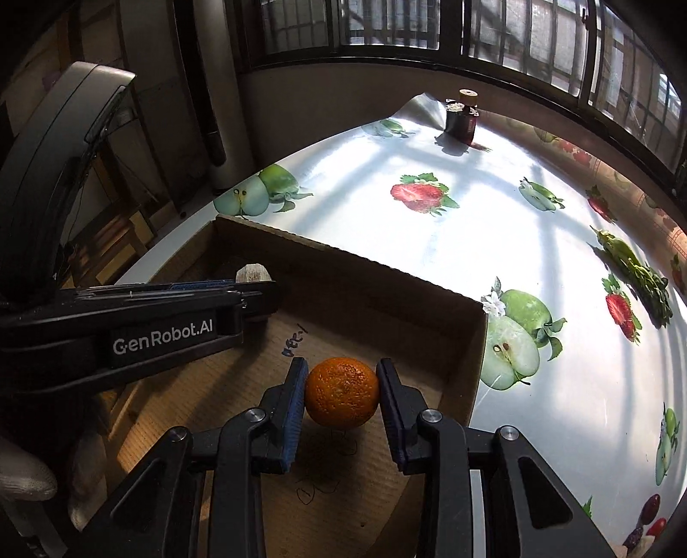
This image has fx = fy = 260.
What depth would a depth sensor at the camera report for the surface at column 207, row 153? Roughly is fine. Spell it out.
fifty-six inches
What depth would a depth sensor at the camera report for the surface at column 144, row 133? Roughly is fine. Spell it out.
forty-three inches
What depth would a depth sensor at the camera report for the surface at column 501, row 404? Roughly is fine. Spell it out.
five inches
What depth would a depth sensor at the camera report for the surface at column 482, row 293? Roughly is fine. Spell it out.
seven inches
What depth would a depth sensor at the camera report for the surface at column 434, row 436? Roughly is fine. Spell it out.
three inches
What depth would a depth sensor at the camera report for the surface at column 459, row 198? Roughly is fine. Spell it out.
ten inches
